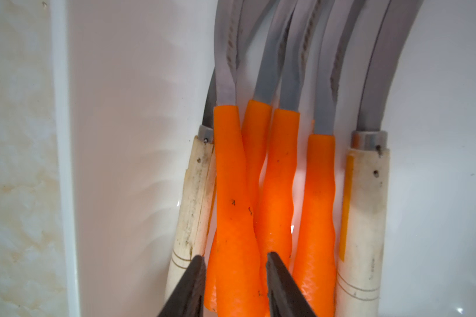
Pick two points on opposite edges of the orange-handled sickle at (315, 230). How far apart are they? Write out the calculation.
True size ≈ 2.1 cm
Opposite edges: (299, 230), (334, 232)
Size in pixels = √((334 - 299)² + (232 - 230)²) = 35 px
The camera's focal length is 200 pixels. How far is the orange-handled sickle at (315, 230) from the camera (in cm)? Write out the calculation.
Distance = focal length × true size / size in pixels = 200 × 2.1 / 35 = 12.0 cm
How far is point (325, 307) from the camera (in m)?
0.120
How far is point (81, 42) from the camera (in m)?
0.080
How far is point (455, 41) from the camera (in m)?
0.105
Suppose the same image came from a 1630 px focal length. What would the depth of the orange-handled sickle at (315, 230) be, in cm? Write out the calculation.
Distance = focal length × true size / size in pixels = 1630 × 2.1 / 35 = 97.8 cm
